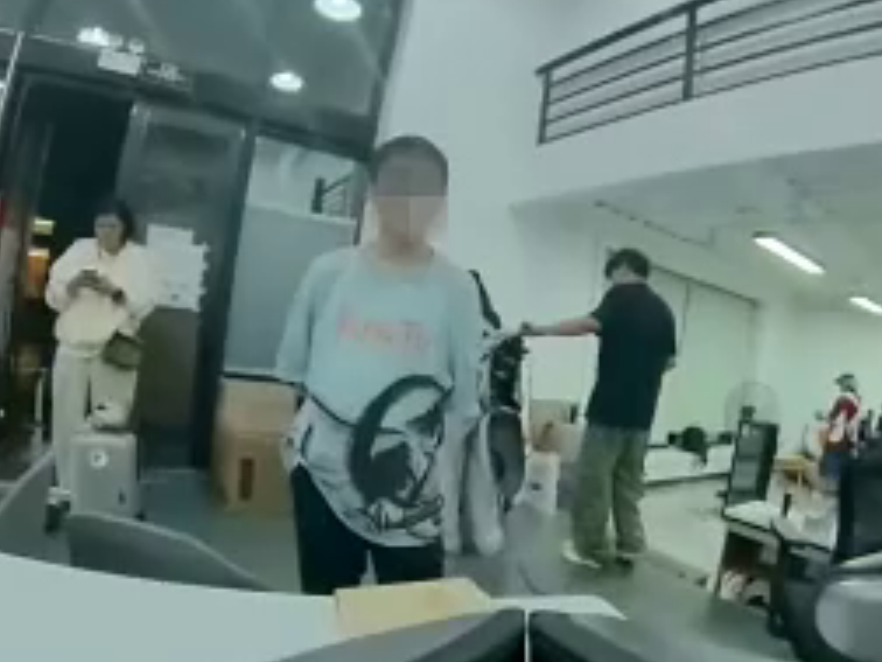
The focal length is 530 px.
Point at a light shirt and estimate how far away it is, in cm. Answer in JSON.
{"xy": [379, 401], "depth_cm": 114.8}
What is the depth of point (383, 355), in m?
1.166
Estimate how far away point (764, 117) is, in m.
2.579
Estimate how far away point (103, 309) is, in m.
2.271
